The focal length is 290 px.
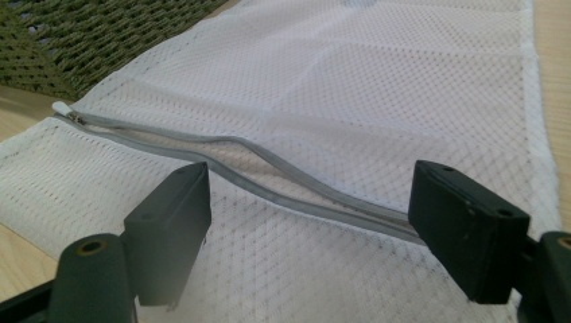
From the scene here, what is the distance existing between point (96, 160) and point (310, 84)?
18.8 cm

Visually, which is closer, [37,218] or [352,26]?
[37,218]

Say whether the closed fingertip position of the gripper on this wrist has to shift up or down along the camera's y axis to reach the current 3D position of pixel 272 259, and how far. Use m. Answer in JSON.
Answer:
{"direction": "down", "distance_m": 0.043}

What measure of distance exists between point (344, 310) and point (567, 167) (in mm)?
166

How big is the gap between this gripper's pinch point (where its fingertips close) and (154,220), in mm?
61

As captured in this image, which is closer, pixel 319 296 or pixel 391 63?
pixel 319 296

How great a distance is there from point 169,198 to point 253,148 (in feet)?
0.449

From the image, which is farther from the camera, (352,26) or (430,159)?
(352,26)

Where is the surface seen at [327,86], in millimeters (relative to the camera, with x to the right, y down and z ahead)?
(39, -68, 263)

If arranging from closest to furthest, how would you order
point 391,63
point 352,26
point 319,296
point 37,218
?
point 319,296 → point 37,218 → point 391,63 → point 352,26

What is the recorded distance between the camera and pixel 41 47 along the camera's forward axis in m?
0.262

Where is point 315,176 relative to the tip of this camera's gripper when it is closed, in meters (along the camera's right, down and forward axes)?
(0.011, 0.001, 0.077)

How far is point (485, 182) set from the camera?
17.3 cm

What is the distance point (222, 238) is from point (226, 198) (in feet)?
0.092

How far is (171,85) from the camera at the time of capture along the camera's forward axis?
0.937 ft

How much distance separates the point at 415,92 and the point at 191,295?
22.5cm

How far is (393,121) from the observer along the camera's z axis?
0.222 m

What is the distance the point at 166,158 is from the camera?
216 millimetres

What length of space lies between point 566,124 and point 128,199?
0.995 ft

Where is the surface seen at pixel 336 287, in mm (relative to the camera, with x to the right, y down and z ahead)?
(25, 60, 140)

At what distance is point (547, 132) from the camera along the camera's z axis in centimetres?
20.0

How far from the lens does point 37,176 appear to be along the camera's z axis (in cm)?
21.6

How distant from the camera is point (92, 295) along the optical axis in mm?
49

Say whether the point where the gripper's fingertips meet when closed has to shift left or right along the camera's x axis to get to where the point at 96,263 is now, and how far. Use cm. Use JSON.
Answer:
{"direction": "left", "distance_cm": 4.5}

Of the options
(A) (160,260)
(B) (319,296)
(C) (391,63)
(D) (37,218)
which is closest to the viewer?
(A) (160,260)

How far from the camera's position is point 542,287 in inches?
2.37

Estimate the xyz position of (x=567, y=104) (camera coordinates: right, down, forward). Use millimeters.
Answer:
(211, -43, 216)
